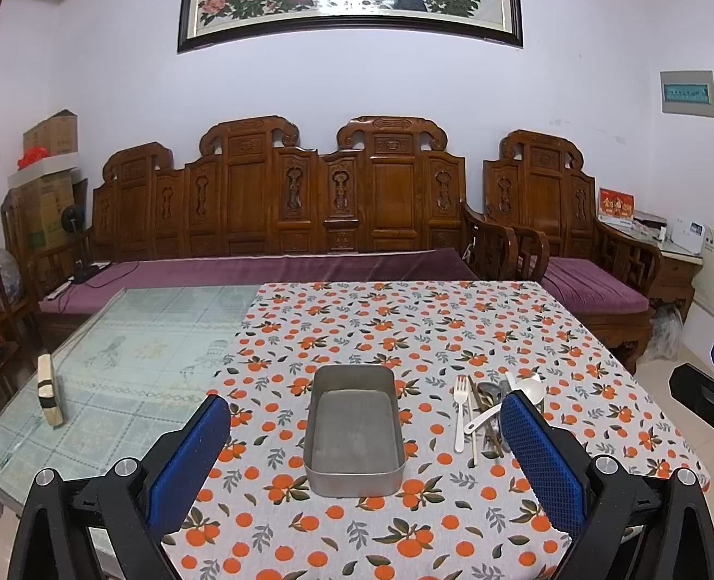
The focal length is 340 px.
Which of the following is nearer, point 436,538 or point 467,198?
point 436,538

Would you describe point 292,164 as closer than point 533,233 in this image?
No

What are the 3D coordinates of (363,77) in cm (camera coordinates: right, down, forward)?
(2.4, -103.0, 138.2)

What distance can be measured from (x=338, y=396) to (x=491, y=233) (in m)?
0.927

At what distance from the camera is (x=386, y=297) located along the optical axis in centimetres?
86.1

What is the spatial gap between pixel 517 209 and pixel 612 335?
2.577ft

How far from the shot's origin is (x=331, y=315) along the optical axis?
2.544 ft

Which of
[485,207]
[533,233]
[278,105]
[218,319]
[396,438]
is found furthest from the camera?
[485,207]

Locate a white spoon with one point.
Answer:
(529, 391)

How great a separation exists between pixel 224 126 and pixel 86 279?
1065 millimetres

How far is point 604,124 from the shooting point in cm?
136.5

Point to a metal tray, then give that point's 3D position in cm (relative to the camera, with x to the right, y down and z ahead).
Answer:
(354, 429), at (-0.5, 20.4, 45.9)

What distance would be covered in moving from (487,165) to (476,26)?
777mm

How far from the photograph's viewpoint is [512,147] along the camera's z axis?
145.9 centimetres

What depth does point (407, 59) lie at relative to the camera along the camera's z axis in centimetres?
134.0

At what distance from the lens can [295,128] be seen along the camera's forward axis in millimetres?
1461

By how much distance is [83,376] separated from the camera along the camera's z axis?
1.748 ft

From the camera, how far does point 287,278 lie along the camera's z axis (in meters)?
1.279

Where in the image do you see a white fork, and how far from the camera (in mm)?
(459, 413), 476 mm

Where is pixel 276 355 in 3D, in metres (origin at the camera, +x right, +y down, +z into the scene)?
(-0.158, 0.127, 0.632)
